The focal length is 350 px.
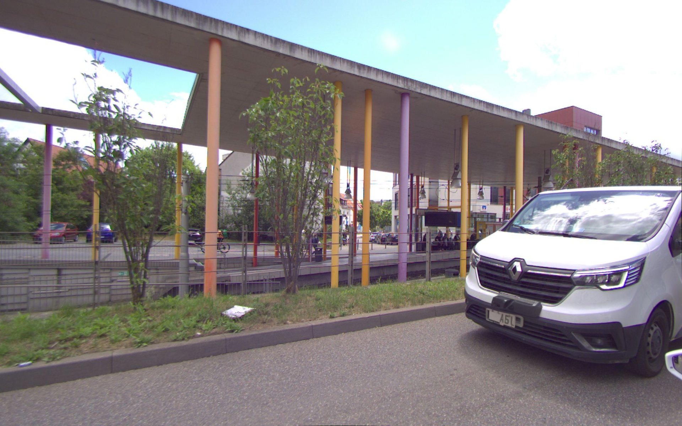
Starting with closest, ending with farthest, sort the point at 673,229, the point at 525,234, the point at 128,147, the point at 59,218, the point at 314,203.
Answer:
the point at 673,229 < the point at 128,147 < the point at 525,234 < the point at 314,203 < the point at 59,218

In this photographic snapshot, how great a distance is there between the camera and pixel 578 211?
5.39 meters

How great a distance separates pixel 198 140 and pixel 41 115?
21.8ft

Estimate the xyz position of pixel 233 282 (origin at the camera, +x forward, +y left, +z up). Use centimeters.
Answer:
(1889, 593, -345)

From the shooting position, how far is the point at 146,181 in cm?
505

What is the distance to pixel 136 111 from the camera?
4533 millimetres

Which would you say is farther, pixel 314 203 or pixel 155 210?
pixel 314 203

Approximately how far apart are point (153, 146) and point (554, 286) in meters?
5.02

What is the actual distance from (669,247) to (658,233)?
28 cm

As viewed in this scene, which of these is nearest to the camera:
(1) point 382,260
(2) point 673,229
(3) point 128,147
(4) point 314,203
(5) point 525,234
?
(2) point 673,229

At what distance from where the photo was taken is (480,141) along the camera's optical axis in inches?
675

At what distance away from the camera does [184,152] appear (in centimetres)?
4735

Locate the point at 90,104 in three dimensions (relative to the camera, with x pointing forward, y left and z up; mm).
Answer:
(4037, 2920, 1231)

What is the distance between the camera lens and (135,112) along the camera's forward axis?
4469 mm

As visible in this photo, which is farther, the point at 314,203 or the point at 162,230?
the point at 314,203

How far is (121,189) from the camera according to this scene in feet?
13.3

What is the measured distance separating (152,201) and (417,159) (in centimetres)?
1981

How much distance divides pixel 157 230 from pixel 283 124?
2332mm

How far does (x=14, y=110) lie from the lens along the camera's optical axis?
15.1m

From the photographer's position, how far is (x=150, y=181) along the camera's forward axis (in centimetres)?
514

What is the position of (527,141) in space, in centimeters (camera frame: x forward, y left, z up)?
(1683, -883, 342)

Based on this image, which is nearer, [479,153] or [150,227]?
[150,227]

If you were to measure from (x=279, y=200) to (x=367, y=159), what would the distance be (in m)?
6.27
